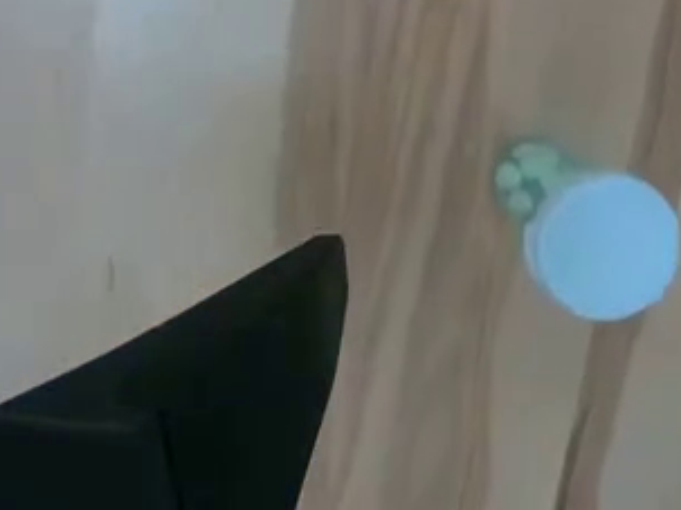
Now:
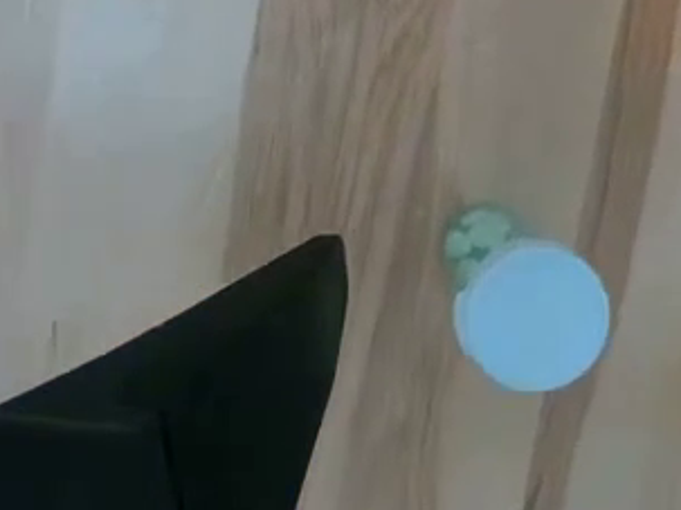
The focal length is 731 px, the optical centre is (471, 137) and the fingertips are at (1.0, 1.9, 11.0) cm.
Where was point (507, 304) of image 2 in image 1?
[584, 231]
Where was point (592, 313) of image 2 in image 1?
[662, 236]
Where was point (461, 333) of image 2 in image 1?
[531, 259]
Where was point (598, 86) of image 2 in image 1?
[651, 15]
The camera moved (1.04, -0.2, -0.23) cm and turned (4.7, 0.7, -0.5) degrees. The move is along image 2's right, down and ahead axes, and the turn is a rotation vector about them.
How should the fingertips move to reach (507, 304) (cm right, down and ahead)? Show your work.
Match in image 1: (584, 231)
Lens distortion: small
With the camera's turn undone = (584, 231) rotated by (-4.7, -0.7, 0.5) degrees = (575, 293)
Parallax in x = 575 − 507 = 68 px
Pixels from centre = 575 − 471 = 104 px
Depth = (focal length × move right − pixels from centre × move ahead) / parallax = (731 × 1.04 − 104 × (-0.23)) / 68 = (760.24 − (-23.92)) / 68 = 784.16 / 68 = 11.5 cm
Right of the camera = (x − centre x) × depth / focal length = (507 − 471) × 11.5 / 731 = 0.6 cm
Down from the camera = (y − centre y) × depth / focal length = (304 − 137) × 11.5 / 731 = 2.6 cm
Offset = (right, down, depth) − fingertips = (0.6, 2.6, 11.5) − (1.0, 1.9, 11.0) = (-0.4, 0.7, 0.5) cm
Between the fingers? yes
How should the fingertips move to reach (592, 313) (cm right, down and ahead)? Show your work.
Match in image 1: (662, 236)
Lens distortion: small
With the camera's turn undone = (662, 236) rotated by (-4.7, -0.7, 0.5) degrees = (654, 299)
Parallax in x = 654 − 592 = 62 px
Pixels from centre = 654 − 471 = 183 px
Depth = (focal length × move right − pixels from centre × move ahead) / parallax = (731 × 1.04 − 183 × (-0.23)) / 62 = (760.24 − (-42.09)) / 62 = 802.33 / 62 = 12.9 cm
Right of the camera = (x − centre x) × depth / focal length = (592 − 471) × 12.9 / 731 = 2.1 cm
Down from the camera = (y − centre y) × depth / focal length = (313 − 137) × 12.9 / 731 = 3.1 cm
Offset = (right, down, depth) − fingertips = (2.1, 3.1, 12.9) − (1.0, 1.9, 11.0) = (1.1, 1.2, 1.9) cm
Between the fingers? no
